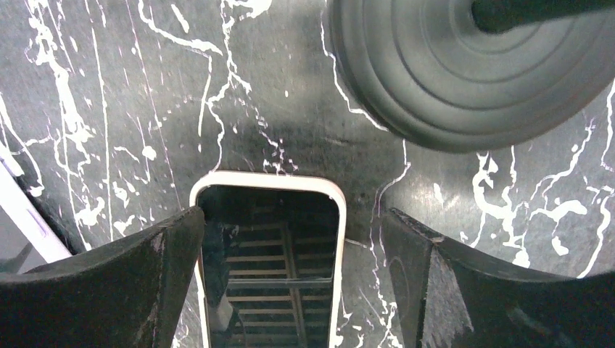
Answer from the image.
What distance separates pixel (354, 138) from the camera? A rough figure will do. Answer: It's 15 centimetres away.
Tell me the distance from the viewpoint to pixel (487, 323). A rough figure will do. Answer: Approximately 6 centimetres.
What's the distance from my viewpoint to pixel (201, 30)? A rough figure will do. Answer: About 13 centimetres.
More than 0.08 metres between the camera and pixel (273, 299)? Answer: yep
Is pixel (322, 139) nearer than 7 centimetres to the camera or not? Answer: nope
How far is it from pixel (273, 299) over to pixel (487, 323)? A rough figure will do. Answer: It comes to 13 centimetres.
